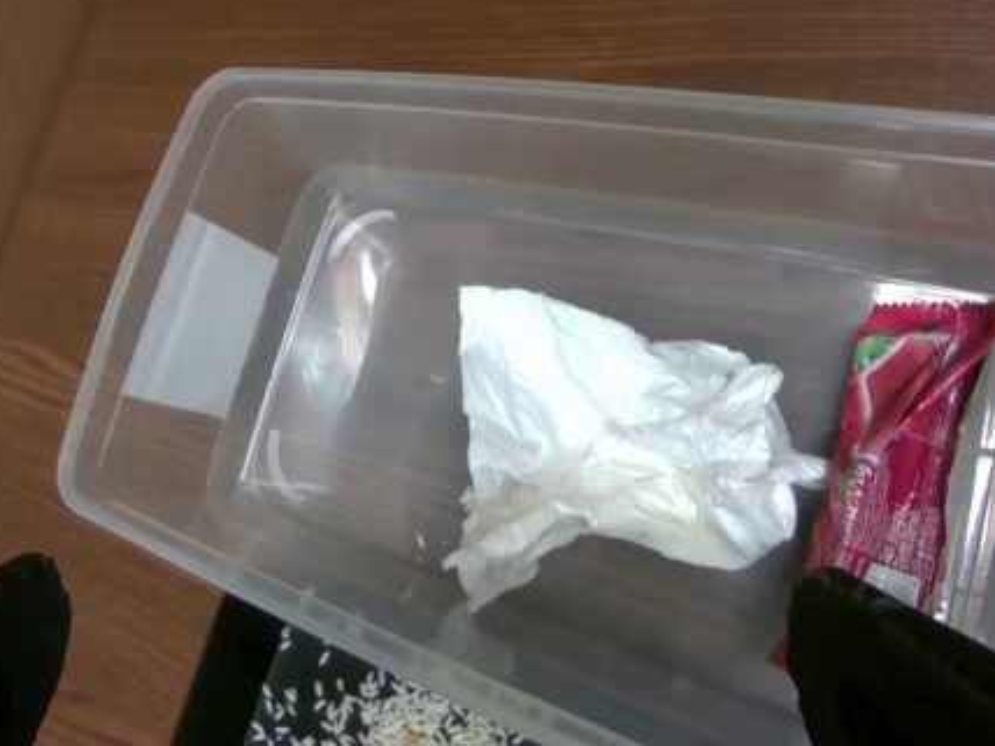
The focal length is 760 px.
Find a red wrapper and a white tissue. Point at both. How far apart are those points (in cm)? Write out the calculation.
Red wrapper: at (924, 347), depth ≈ 25.4 cm
White tissue: at (628, 447), depth ≈ 27.1 cm
Gap in the image plane ≈ 10.3 cm
Depth gap = 27.1 - 25.4 = 1.7 cm
Straight-line distance = sqrt(gap in the image plane^2 + depth gap^2) = sqrt(10.3^2 + 1.7^2) = 10.4 cm
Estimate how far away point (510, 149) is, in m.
0.289
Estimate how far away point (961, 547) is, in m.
0.248
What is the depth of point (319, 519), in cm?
35.3
